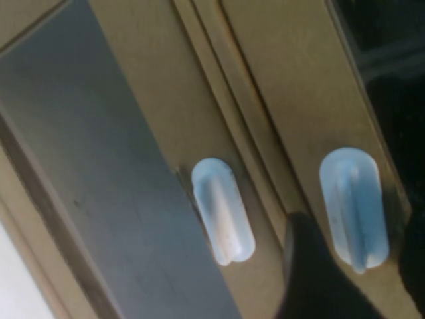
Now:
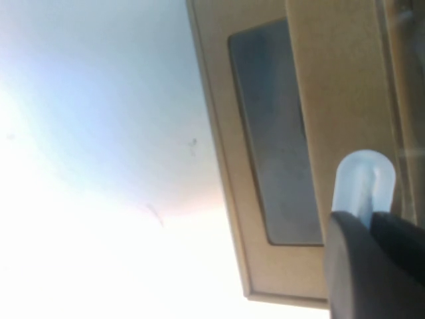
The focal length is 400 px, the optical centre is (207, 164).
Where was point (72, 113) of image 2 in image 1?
out of view
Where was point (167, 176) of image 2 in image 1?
out of view
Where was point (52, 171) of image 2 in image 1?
out of view
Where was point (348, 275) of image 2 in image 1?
on the gripper
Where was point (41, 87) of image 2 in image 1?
out of view
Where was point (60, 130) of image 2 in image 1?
out of view
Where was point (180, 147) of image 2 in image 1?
out of view
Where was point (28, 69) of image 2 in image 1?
out of view
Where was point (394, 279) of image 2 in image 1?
on the gripper
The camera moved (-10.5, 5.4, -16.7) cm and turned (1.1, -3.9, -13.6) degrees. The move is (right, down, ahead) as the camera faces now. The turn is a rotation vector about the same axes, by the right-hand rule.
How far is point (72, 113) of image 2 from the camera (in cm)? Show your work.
Match in image 1: out of view, so can't triangulate
Depth by eye: about 24.6 cm
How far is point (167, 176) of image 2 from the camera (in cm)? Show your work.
Match in image 1: out of view, so can't triangulate
Depth by eye: about 31.1 cm
